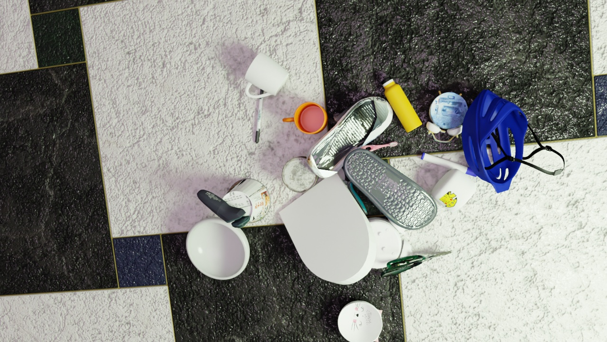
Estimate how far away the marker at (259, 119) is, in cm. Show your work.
Edge pixels: (261, 89), (256, 143)
True span across the view ≈ 14.3 cm
Span in the image = √((261 − 256)² + (143 − 89)²) = 54 px
Focal length ≈ 440 px
Depth = focal length × true span / span in the image = 440 × 14.3 / 54 = 116.5 cm
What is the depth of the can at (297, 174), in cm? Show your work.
Edge pixels: (289, 160), (307, 190)
True span across the view ≈ 9.0 cm
Span in the image = √((307 − 289)² + (190 − 160)²) = 35 px
Depth = focal length × true span / span in the image = 440 × 9.0 / 35 = 113.1 cm
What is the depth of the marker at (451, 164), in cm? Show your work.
Edge pixels: (421, 156), (474, 173)
True span across the view ≈ 14.2 cm
Span in the image = √((474 − 421)² + (173 − 156)²) = 56 px
Depth = focal length × true span / span in the image = 440 × 14.2 / 56 = 111.6 cm
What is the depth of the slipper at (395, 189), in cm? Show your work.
Edge pixels: (346, 155), (430, 223)
True span across the view ≈ 26.9 cm
Span in the image = √((430 − 346)² + (223 − 155)²) = 108 px
Depth = focal length × true span / span in the image = 440 × 26.9 / 108 = 109.6 cm
